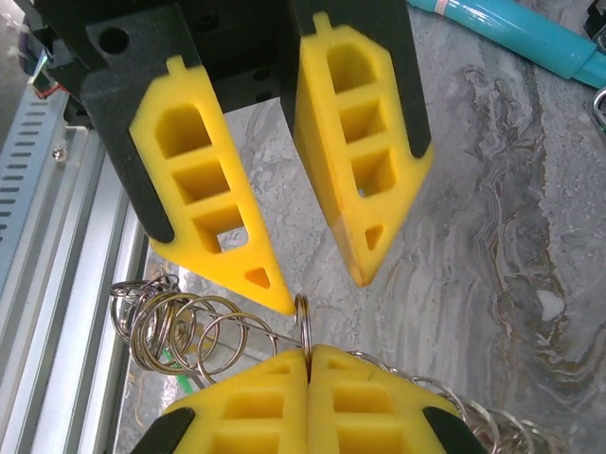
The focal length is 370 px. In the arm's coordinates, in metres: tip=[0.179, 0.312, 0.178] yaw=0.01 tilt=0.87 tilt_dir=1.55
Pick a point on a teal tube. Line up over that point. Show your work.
Teal tube: at (504, 21)
Where the gripper would land: (300, 385)
Offset right in the picture ≈ 0.186 m
Offset up in the picture ≈ 0.298 m
Picture right, in the arm's axes = (cos(yaw), sin(yaw)) = (cos(0.01), sin(0.01)) = (1.000, 0.010)
Picture up, in the arm's axes = (-sin(yaw), cos(yaw)) = (-0.010, 1.000)
Move = offset right · picture right + offset up · picture up = 0.186 · (1.000, 0.010) + 0.298 · (-0.010, 1.000) = (0.183, 0.300) m
Target = tip + move = (0.179, 0.312) + (0.183, 0.300) = (0.362, 0.612) m
Length of the move = √(0.183² + 0.300²) = 0.351 m
Lined up before the move (within 0.02 m)? 0.351 ≥ 0.02, so no
